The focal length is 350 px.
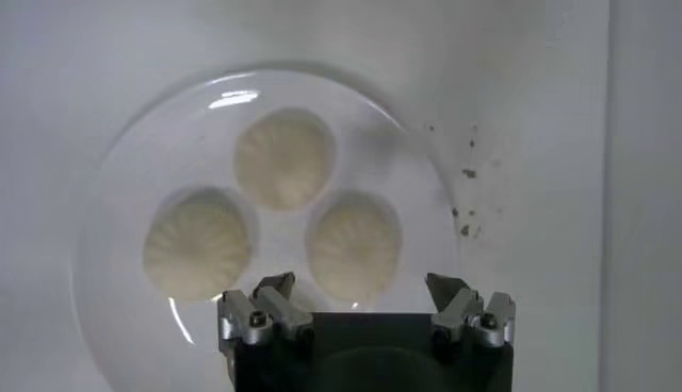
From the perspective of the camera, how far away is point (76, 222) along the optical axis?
29.0cm

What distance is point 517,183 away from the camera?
1.128ft

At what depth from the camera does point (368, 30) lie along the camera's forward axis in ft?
1.085

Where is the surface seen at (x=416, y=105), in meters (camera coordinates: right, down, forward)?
(0.068, -0.088, 0.334)

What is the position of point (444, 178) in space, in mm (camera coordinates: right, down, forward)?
(95, -18, 334)

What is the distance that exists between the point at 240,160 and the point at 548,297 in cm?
32.3

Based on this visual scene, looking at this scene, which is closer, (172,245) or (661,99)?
(172,245)

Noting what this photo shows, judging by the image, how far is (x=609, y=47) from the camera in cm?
36.3

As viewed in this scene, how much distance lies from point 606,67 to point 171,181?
1.455 feet

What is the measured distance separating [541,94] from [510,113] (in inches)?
1.59

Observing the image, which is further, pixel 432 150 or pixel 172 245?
pixel 432 150

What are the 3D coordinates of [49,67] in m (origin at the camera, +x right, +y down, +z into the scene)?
(-0.251, -0.110, 0.294)

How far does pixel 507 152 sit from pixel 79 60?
0.399m

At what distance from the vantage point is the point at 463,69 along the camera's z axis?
1.121ft

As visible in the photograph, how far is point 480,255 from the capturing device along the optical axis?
33.6 centimetres

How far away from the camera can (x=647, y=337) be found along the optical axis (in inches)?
12.59

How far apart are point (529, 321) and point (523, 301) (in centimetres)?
2.0

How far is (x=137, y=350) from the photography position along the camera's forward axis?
28.3cm

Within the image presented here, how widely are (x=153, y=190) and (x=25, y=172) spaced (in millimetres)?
109

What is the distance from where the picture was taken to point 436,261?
12.15 inches

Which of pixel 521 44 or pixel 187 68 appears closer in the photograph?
pixel 187 68
